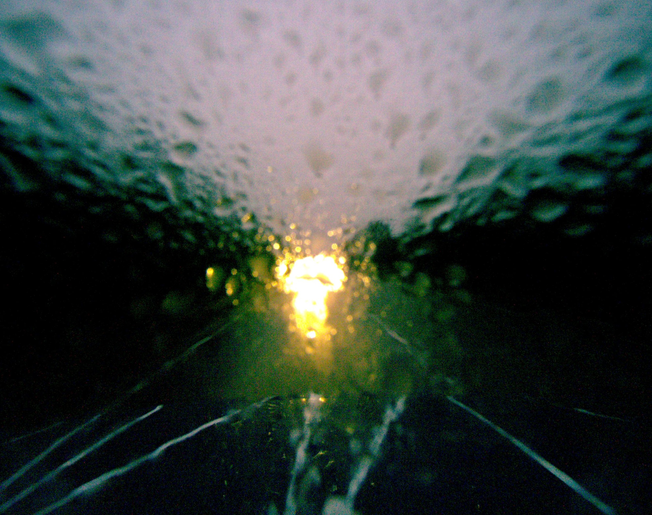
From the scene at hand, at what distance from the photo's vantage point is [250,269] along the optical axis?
29.9 meters

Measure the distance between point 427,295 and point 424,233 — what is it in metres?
17.6

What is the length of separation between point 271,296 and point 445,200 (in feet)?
58.8

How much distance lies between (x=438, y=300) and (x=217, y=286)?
1621cm

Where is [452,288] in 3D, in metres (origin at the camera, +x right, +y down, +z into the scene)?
(7.27, 1.79, 15.39)

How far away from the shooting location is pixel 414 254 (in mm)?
30821

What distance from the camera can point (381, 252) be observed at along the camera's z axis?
146 ft

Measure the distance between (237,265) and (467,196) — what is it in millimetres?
21496

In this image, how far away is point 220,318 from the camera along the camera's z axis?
8042mm

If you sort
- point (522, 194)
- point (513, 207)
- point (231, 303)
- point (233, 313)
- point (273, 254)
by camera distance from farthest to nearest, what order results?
point (273, 254) → point (513, 207) → point (522, 194) → point (231, 303) → point (233, 313)

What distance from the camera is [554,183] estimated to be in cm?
1289

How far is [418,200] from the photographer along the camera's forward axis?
27708 millimetres

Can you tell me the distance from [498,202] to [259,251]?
92.5ft

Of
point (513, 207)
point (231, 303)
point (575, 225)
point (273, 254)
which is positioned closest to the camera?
point (231, 303)

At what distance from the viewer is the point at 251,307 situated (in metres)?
10.1

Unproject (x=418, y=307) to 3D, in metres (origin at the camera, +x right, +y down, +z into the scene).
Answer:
(3.23, 1.76, 9.27)

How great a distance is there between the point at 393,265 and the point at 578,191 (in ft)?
76.1

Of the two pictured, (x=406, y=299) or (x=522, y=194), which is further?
(x=522, y=194)

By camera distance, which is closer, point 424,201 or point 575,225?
point 575,225

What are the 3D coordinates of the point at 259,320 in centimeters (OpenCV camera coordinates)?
(-195, 185, 745)

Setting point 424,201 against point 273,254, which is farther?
point 273,254

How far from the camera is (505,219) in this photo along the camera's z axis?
674 inches

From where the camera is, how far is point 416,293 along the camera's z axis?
43.0 feet
